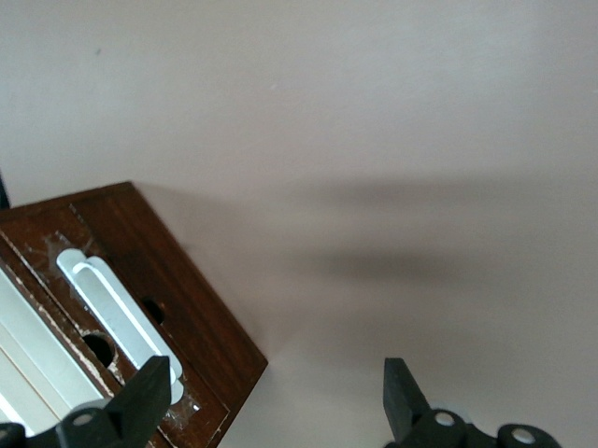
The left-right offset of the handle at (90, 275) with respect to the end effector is 21.9 cm left.
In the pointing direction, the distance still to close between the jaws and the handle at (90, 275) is 23.0 cm.
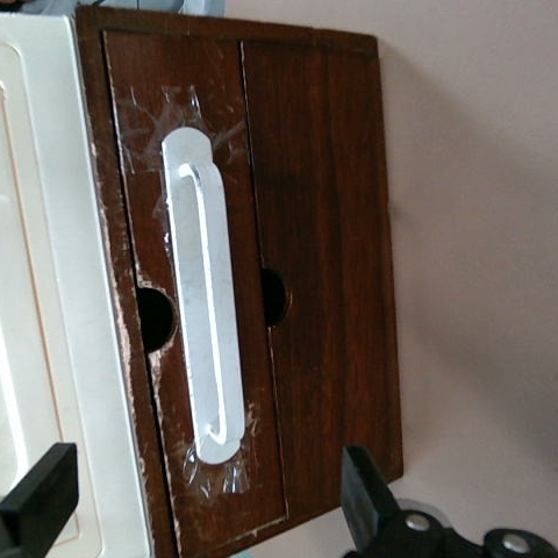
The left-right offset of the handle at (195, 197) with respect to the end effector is 1.3 cm left.
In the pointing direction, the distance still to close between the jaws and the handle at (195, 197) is 12.0 cm.
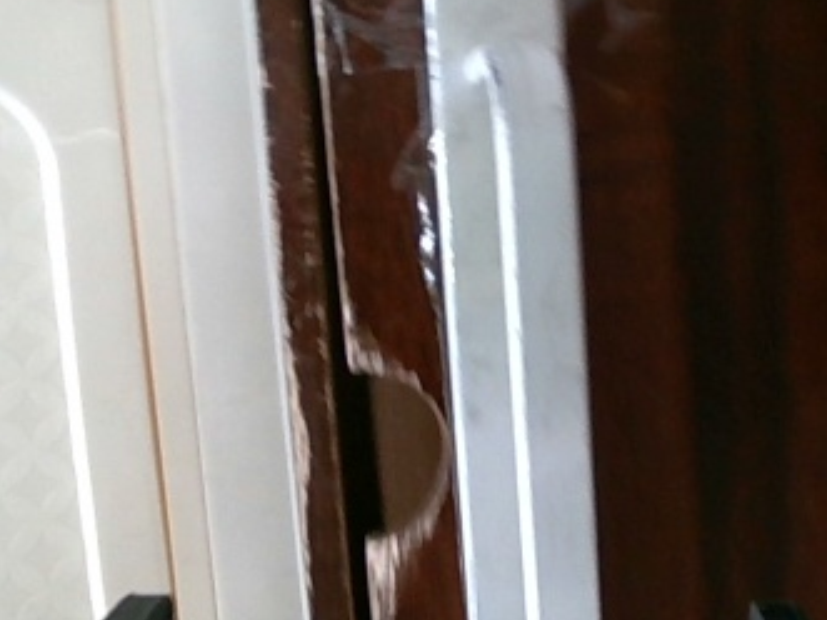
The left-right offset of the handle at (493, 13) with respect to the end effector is 0.6 cm right.
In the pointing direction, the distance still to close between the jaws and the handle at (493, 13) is 5.9 cm.
